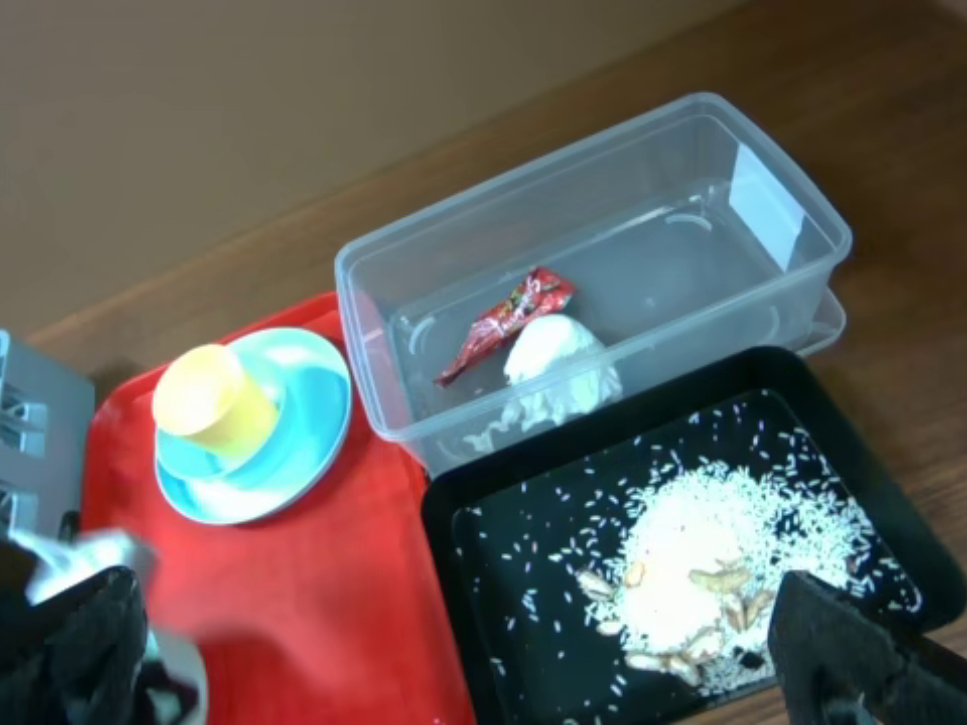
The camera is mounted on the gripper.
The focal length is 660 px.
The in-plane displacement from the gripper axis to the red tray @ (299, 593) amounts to 11.6 centimetres left and 27.8 centimetres down.
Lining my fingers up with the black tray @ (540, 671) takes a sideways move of 5.0 centimetres right.
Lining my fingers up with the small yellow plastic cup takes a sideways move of 18.1 centimetres left.
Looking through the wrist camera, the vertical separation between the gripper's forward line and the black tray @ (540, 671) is 26.7 centimetres down.
